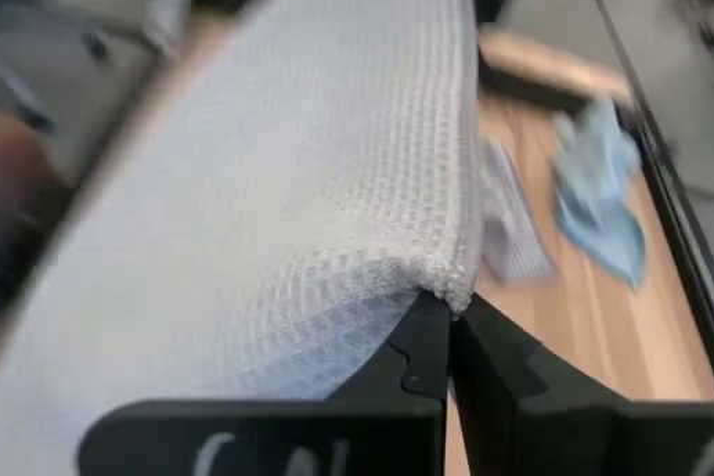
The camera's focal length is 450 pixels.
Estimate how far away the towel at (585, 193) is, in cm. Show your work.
Actual size ≈ 9.0 cm
Endpoints: (555, 195), (626, 191)
Apparent size = sqrt((626 - 555)^2 + (195 - 191)^2) = 71 px
Depth = focal length * actual size / apparent size = 450 * 9.0 / 71 = 57.0 cm
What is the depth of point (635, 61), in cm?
280.9
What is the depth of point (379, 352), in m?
0.069
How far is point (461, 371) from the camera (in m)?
0.085
